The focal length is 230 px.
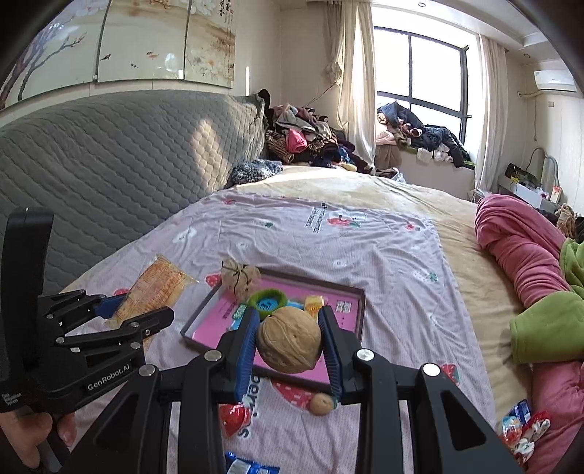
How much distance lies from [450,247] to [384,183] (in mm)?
779

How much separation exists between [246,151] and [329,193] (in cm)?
70.6

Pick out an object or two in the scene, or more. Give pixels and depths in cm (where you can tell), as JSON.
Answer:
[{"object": "beige tied pouch", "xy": [238, 279], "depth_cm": 44.6}, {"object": "big walnut", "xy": [288, 339], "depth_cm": 9.8}, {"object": "dark-rimmed tray", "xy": [360, 310], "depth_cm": 42.9}, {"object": "smaller walnut", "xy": [321, 402], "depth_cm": 26.4}, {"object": "grey headboard", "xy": [108, 164], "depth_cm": 54.1}, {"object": "blue packet", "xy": [248, 464]}]

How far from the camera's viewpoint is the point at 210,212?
0.813 meters

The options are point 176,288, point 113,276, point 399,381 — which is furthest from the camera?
point 113,276

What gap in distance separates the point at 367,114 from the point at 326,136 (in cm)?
72.7

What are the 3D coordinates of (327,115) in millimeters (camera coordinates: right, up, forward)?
(421, 1577, 2161)

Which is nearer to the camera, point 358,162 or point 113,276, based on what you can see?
point 113,276

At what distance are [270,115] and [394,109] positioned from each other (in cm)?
169.1

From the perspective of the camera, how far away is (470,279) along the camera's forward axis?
0.507 m

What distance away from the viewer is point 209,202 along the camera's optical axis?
89.2cm

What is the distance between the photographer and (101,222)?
0.552 meters

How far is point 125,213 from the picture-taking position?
64.6 cm

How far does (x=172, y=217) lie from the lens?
0.747m

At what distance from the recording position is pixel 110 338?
0.103 m

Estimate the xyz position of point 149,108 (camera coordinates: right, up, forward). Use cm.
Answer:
(-58.7, 61.3, 65.0)

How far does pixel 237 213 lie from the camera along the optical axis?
31.59 inches

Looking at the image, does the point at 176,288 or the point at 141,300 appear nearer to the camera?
the point at 141,300
